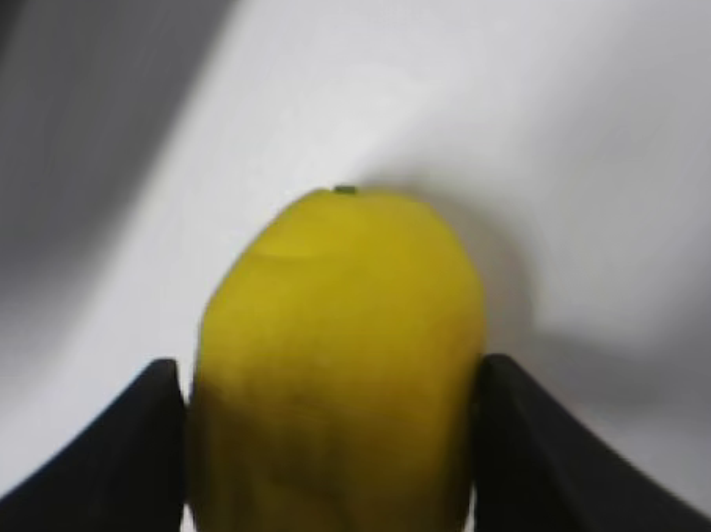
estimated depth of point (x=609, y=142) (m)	0.13
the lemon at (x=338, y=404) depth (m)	0.10
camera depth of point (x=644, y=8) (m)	0.12
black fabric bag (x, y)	Black fabric bag not found
